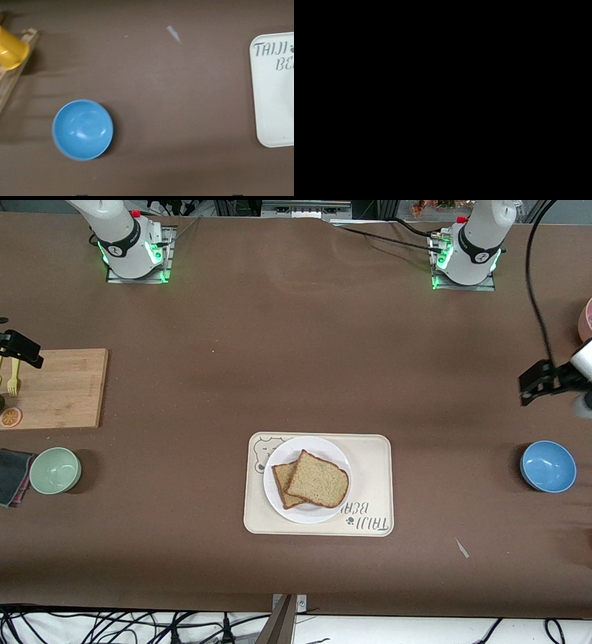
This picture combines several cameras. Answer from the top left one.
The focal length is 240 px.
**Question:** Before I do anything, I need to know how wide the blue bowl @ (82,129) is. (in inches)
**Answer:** about 5.3 inches

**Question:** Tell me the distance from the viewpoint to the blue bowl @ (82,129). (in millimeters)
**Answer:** about 573 millimeters

